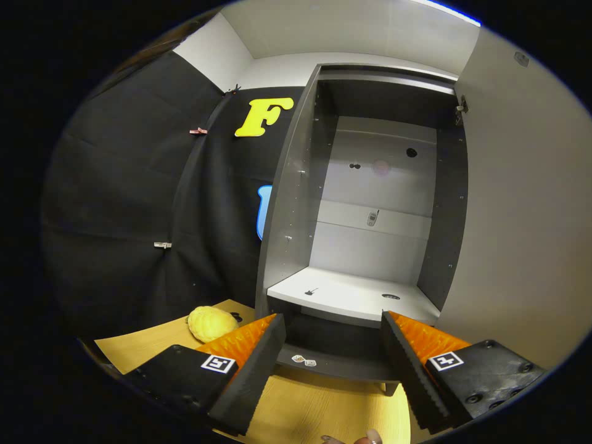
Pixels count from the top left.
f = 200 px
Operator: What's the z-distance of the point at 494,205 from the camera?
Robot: 6.4 inches
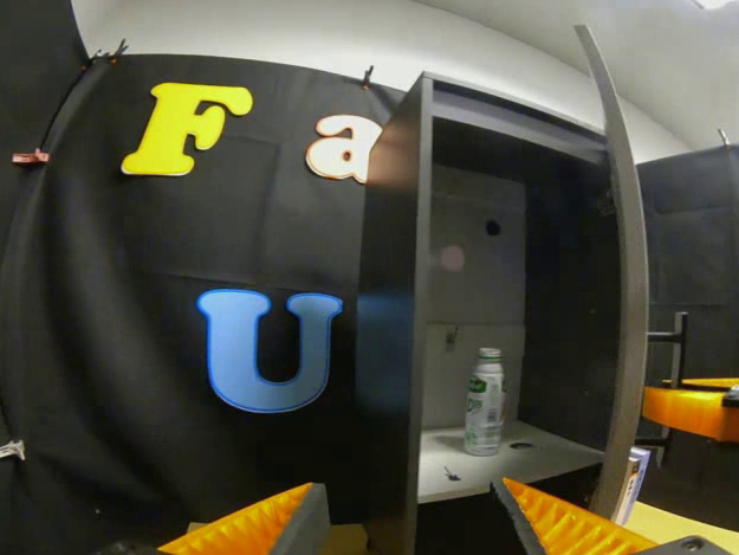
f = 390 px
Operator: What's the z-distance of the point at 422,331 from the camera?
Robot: 16.1 inches
